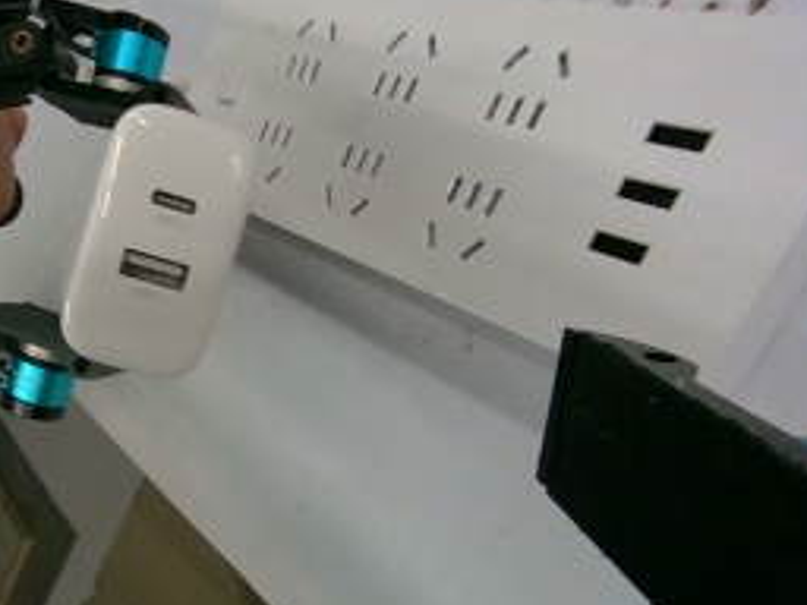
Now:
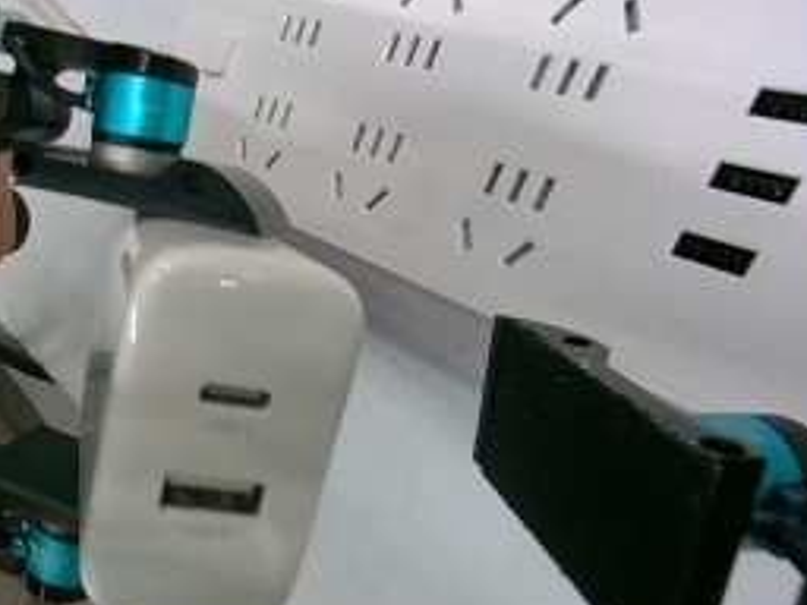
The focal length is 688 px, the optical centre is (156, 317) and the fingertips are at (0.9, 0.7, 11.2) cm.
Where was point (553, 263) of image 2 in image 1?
[498, 257]
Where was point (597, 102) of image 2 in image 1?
[536, 130]
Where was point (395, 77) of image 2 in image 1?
[379, 107]
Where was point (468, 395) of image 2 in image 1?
[434, 384]
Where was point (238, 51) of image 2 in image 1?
[248, 84]
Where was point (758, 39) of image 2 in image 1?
[653, 86]
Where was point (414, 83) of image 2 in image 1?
[394, 113]
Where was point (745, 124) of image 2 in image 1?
[643, 149]
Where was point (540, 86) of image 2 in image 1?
[493, 117]
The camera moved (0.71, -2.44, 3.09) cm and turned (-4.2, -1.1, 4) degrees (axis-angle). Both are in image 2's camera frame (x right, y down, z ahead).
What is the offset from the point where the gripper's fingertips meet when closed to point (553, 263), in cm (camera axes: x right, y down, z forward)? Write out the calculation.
Same point in image 1: (498, 257)
Lens distortion: small
Without the rotation = (498, 257) rotated by (4.2, 1.1, -4) degrees = (511, 180)
Parallax in y = 180 − 263 = -83 px
Pixels from centre = 180 − 317 = -137 px
Depth = (focal length × move down − pixels from centre × move ahead) ÷ parallax = (688 × (-2.44) − (-137) × 3.09) ÷ (-83) = (-1678.72 − (-423.33)) ÷ (-83) = -1255.39 ÷ (-83) = 15.1 cm
Right of the camera = (x − centre x) × depth ÷ focal length = (553 − 156) × 15.1 ÷ 688 = 8.7 cm
Down from the camera = (y − centre y) × depth ÷ focal length = (263 − 317) × 15.1 ÷ 688 = -1.2 cm
Offset = (right, down, depth) − fingertips = (8.7, -1.2, 15.1) − (0.9, 0.7, 11.2) = (7.8, -1.9, 3.9) cm
Between the fingers? no
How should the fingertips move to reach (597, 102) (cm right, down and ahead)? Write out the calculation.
Same point in image 1: (536, 130)
Lens distortion: small
Without the rotation = (536, 130) rotated by (4.2, 1.1, -4) degrees = (547, 45)
Parallax in y = 45 − 102 = -57 px
Pixels from centre = 45 − 317 = -272 px
Depth = (focal length × move down − pixels from centre × move ahead) ÷ parallax = (688 × (-2.44) − (-272) × 3.09) ÷ (-57) = (-1678.72 − (-840.48)) ÷ (-57) = -838.24 ÷ (-57) = 14.7 cm
Right of the camera = (x − centre x) × depth ÷ focal length = (597 − 156) × 14.7 ÷ 688 = 9.4 cm
Down from the camera = (y − centre y) × depth ÷ focal length = (102 − 317) × 14.7 ÷ 688 = -4.6 cm
Offset = (right, down, depth) − fingertips = (9.4, -4.6, 14.7) − (0.9, 0.7, 11.2) = (8.5, -5.3, 3.5) cm
Between the fingers? no
